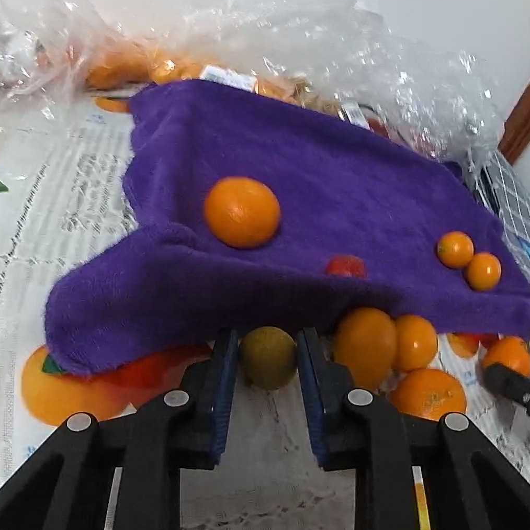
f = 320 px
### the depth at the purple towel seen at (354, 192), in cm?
Looks like 27.3 cm.

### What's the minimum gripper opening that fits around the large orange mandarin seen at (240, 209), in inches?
Probably around 1.6 in.

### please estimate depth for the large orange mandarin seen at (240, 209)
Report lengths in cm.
About 16.1 cm from the camera.

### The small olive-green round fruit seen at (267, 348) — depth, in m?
That's 0.117 m.

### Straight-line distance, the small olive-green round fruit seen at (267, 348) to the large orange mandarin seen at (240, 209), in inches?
The distance is about 2.9 in.

